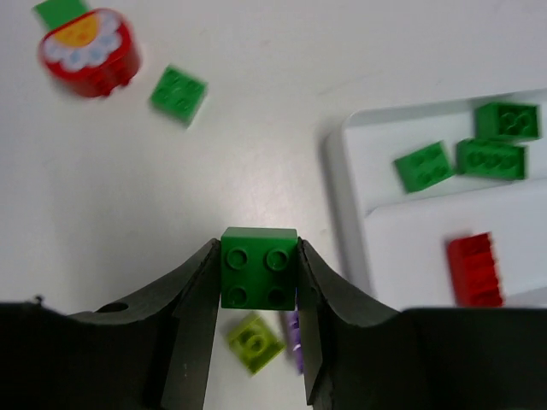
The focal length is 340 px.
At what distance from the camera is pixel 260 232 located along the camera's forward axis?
5.62 inches

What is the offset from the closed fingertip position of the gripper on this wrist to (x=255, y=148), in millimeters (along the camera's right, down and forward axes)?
(-8, -67, 125)

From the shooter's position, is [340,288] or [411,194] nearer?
[340,288]

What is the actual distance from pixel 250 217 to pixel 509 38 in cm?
31.1

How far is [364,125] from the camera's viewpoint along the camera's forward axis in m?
0.287

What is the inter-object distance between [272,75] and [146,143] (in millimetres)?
117

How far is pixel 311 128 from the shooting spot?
28.4 cm

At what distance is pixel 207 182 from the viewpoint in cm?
26.6

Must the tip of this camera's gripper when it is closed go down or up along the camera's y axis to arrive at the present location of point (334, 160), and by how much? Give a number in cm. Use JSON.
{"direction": "up", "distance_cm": 5.6}

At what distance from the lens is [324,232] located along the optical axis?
280mm

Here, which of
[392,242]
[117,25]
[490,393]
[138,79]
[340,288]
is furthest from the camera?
[392,242]

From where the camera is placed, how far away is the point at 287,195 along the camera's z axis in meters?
0.276

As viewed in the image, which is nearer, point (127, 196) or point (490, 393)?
point (490, 393)

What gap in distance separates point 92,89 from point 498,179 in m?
0.353

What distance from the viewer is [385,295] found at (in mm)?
282

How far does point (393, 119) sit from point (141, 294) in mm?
261

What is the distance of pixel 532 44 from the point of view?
33.0cm

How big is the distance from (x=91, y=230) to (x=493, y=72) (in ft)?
1.265

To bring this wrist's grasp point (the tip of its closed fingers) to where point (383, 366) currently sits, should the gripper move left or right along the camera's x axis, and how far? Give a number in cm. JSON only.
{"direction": "right", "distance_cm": 2.0}

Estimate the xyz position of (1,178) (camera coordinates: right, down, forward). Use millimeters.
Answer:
(-198, -23, 240)

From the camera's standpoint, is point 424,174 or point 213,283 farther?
point 424,174

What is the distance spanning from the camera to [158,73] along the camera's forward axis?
0.868 feet

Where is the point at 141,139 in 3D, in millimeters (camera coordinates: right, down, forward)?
(-103, -55, 259)

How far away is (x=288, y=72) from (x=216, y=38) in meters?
0.065

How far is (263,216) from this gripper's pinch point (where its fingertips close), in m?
0.123

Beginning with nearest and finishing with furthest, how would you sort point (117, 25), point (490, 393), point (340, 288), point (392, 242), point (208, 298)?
point (490, 393) → point (340, 288) → point (208, 298) → point (117, 25) → point (392, 242)

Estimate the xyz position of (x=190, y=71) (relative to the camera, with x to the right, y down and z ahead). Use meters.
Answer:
(-0.068, -0.112, 0.269)
